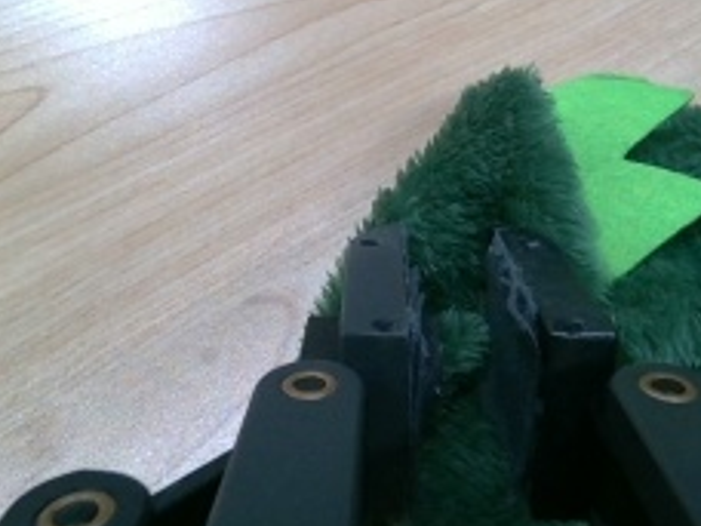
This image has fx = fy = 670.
- Seen from the camera, which is farther off, the felt spike at x=628, y=173 or point x=367, y=4?
- Point x=367, y=4.
- please estimate depth for the plush at x=499, y=155
I need it in centimetres.
- Depth: 9.9 cm.
- how far between the plush at x=499, y=155 and the felt spike at x=628, y=173
I need it in centimetres.
- About 2.0 cm, straight-line.
- Using depth, how far is point x=308, y=269 from point x=542, y=53? I need it in centimetres.
- Estimated: 7.3 cm.
